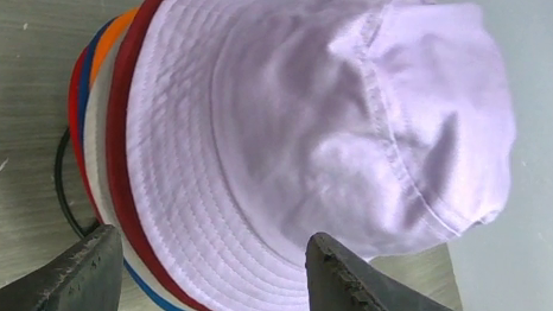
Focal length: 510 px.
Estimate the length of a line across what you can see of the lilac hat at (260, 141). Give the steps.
Physical span ≈ 19.0 cm
Endpoints: (126, 128), (509, 167)
Span in the image = sqrt((509 - 126)^2 + (167 - 128)^2) = 385 px
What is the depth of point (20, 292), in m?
0.094
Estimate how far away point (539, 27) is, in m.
0.713
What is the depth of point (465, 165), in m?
0.220
